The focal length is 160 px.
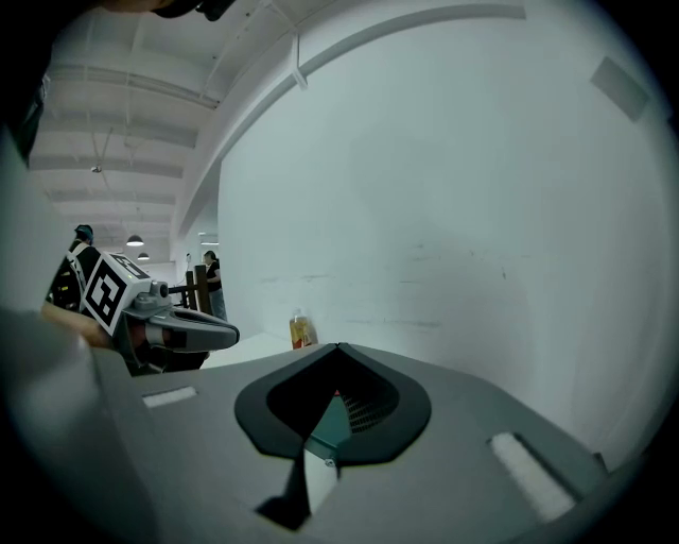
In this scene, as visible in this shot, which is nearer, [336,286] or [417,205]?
[417,205]

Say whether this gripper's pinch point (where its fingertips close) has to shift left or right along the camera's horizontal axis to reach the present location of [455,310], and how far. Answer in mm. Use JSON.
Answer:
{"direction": "right", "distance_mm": 289}

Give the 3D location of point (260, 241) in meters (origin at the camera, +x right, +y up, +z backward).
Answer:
(-0.399, 0.130, -0.745)

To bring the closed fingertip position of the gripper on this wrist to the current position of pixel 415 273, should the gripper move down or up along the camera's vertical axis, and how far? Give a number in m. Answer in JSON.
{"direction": "up", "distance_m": 0.038}

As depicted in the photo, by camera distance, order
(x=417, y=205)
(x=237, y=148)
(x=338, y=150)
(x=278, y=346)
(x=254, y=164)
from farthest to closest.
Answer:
(x=237, y=148) → (x=254, y=164) → (x=278, y=346) → (x=338, y=150) → (x=417, y=205)

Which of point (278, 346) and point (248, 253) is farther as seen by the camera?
point (248, 253)

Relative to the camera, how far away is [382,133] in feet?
1.297

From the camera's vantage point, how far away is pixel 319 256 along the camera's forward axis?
547mm

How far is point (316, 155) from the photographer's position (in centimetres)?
52.9

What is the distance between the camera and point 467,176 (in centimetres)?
29.8

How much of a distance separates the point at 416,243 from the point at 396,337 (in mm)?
264

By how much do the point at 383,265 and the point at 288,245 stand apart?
397 millimetres

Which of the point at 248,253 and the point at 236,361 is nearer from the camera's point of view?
the point at 236,361

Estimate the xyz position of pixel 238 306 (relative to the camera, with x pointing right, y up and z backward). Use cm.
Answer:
(-69.1, -26.1, -95.9)

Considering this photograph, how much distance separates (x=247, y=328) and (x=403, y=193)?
1091 mm

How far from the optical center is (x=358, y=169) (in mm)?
448

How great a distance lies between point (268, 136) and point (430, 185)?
882 mm

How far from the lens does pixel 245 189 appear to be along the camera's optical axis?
2.715 feet

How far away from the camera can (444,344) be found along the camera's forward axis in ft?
1.158

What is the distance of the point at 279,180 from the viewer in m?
0.649

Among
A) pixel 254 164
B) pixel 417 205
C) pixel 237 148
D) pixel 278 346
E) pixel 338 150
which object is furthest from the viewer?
pixel 237 148

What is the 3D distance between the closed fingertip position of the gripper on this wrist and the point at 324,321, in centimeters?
47.7

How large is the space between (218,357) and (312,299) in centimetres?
47.1

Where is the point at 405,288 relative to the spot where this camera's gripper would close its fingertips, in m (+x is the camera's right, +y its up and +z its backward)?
(0.179, -0.002, -0.298)

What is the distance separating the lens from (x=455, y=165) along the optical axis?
0.308 m

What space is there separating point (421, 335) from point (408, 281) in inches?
5.99

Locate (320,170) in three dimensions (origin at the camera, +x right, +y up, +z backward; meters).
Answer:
(-0.071, 0.349, -0.522)
